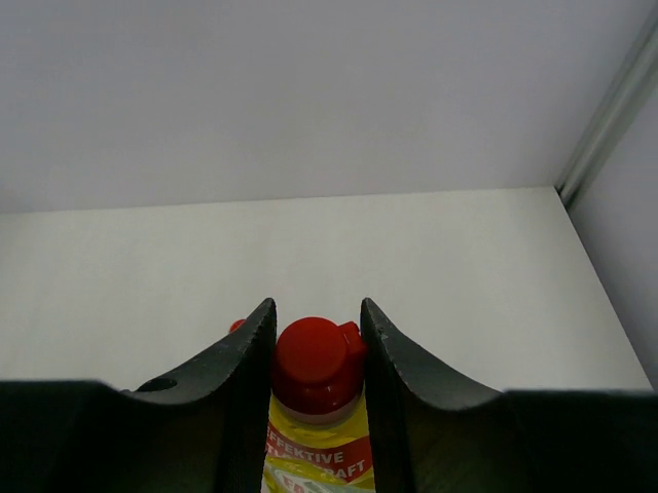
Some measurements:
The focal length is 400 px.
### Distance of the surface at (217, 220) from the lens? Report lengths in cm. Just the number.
62.1

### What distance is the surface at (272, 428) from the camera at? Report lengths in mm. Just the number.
126

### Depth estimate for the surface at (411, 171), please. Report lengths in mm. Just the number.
600

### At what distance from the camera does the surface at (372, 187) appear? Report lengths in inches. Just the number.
24.6

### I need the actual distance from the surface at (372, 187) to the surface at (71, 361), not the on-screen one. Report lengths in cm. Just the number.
47.2

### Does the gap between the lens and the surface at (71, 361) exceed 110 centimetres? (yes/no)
No.

